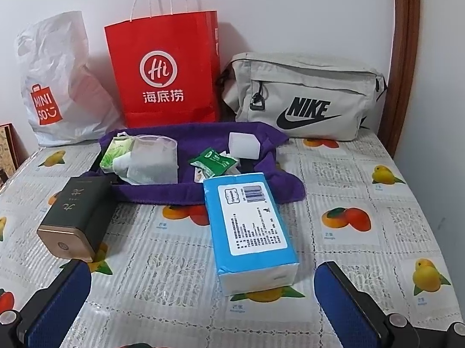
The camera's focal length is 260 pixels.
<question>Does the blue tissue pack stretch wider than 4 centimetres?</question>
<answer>yes</answer>
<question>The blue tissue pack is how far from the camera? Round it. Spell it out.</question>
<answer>twenty-nine centimetres</answer>
